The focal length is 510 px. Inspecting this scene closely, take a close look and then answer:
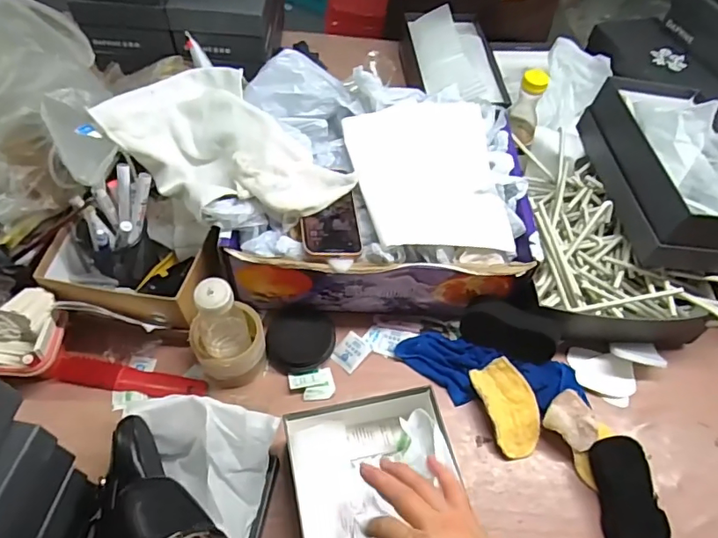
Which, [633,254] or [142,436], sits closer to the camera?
[142,436]

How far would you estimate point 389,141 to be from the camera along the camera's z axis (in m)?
0.727

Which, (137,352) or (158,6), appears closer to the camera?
(137,352)

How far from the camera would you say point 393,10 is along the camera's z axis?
3.818ft

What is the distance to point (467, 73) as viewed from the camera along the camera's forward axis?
3.033ft

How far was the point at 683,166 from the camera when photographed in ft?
2.131

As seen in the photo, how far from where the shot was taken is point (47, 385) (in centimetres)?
65.8

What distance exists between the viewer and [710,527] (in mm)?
608

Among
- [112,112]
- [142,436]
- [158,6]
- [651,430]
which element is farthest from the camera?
[158,6]

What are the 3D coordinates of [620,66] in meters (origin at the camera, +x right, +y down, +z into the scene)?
(0.528, -0.409, 1.022)

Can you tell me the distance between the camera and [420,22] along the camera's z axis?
101.0 cm

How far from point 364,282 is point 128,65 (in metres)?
0.626

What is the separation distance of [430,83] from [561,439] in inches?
24.31

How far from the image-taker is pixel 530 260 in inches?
25.26

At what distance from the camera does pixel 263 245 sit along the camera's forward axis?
0.635 metres

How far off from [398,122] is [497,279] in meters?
0.266

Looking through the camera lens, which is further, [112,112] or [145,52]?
[145,52]

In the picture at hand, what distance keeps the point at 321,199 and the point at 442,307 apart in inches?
9.34

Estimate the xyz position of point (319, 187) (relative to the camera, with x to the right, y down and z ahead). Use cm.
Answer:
(-5.0, -10.4, 64.9)

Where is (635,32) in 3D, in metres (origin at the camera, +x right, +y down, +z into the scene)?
(0.569, -0.488, 1.042)

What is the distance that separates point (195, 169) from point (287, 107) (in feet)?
0.519

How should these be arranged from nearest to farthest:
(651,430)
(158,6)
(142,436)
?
(142,436) < (651,430) < (158,6)

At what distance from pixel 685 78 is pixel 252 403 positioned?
99.1 centimetres
